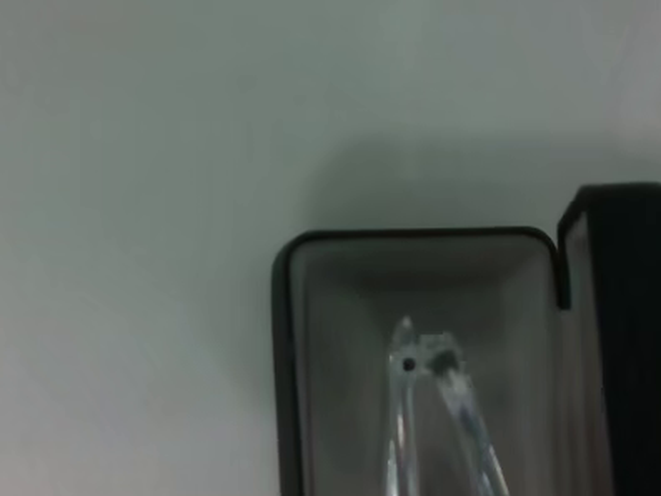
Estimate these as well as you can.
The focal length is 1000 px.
Along the camera's viewing axis, point (275, 137) is 25 centimeters out.
The distance from the camera to point (34, 77) comes out to 23 centimeters.
Point (618, 94) and point (180, 198) are 12 centimeters apart.
The camera is separated from point (180, 198) by 24 centimeters.
Seen from the camera, point (37, 350) lies at a depth of 23 centimeters.
The scene depth at point (227, 207) is 24 centimeters.
